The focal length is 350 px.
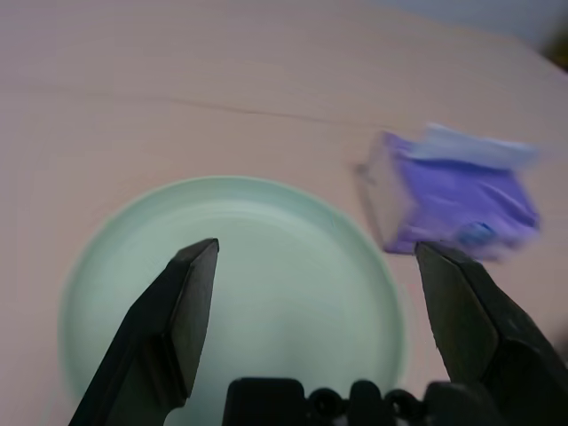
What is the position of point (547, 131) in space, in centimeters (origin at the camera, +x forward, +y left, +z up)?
(55.2, -41.8, 13.0)

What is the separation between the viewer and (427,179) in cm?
26.4

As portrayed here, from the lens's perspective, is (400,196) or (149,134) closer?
(400,196)

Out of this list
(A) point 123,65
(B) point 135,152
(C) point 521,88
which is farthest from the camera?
(C) point 521,88

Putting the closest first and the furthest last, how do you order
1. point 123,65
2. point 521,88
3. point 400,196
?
point 400,196, point 123,65, point 521,88

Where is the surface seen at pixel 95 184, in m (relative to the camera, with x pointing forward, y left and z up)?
(0.266, 0.145, 0.022)

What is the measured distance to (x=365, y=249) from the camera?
0.774ft

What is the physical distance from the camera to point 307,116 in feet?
1.34

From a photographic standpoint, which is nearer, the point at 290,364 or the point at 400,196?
the point at 290,364

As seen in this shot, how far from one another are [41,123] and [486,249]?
1.298 feet

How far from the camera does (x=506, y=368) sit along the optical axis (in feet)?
0.24

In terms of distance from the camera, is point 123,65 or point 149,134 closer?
point 149,134

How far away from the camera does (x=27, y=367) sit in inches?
6.78

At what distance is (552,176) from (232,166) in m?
0.42

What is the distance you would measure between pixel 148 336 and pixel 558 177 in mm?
543

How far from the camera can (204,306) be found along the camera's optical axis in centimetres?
10.4

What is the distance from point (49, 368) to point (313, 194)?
0.22 m

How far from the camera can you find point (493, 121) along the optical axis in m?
0.53

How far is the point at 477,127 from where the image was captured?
0.50 metres

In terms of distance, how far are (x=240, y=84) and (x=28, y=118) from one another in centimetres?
22.4

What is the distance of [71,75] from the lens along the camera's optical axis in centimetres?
36.1

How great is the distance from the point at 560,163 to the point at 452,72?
26.5cm

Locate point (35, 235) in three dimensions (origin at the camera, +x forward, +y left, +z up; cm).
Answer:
(22.4, 16.2, -1.5)
